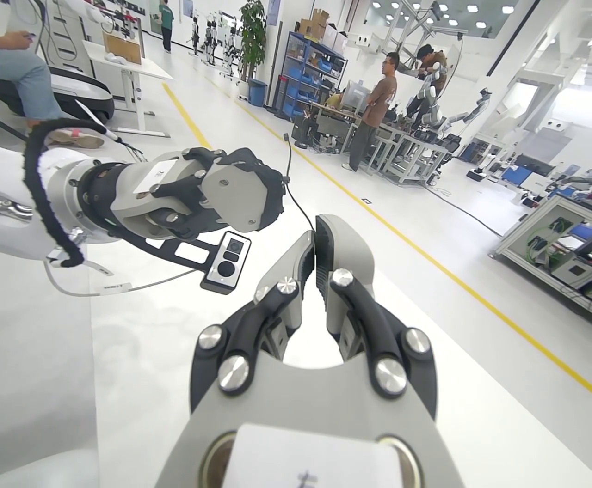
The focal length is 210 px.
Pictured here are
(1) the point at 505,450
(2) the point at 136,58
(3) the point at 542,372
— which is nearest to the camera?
(1) the point at 505,450

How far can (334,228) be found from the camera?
110 millimetres

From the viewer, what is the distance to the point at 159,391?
27.0cm

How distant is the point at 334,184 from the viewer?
2.884m

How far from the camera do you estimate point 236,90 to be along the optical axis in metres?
5.169

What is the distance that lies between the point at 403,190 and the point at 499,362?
9.228 feet

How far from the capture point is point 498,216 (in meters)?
4.125

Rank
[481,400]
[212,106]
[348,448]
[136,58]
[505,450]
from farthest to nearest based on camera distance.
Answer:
[212,106], [136,58], [481,400], [505,450], [348,448]

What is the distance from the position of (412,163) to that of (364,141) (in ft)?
3.398

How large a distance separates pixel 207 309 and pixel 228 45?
703.1 centimetres

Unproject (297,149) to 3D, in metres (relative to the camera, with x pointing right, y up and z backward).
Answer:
(-0.287, 1.361, -3.560)

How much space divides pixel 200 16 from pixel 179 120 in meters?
4.456

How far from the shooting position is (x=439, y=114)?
132.65 inches

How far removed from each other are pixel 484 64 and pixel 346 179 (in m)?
4.263

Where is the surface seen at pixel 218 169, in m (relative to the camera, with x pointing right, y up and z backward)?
(-0.061, 0.038, -0.132)

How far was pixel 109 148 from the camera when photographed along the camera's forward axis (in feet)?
5.755

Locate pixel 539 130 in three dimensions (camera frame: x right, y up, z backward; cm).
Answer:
(496.9, 216.5, -454.3)

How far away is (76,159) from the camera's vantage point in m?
0.179

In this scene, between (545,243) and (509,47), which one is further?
(509,47)

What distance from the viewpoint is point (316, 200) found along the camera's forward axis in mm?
2344

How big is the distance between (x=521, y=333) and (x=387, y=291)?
195.8 centimetres

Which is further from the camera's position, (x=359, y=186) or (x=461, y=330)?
(x=359, y=186)

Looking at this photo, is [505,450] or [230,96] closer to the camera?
[505,450]
